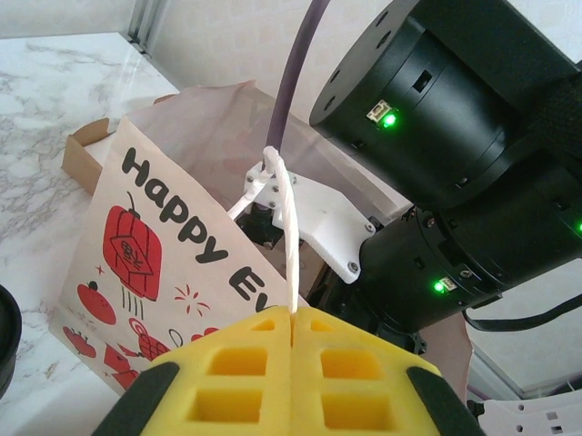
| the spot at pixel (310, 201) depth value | 20.0 cm. |
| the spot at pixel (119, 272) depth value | 21.1 cm. |
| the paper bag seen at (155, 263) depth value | 19.0 cm. |
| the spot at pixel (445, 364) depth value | 21.5 cm. |
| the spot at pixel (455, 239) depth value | 15.0 cm. |
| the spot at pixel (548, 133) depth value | 11.1 cm. |
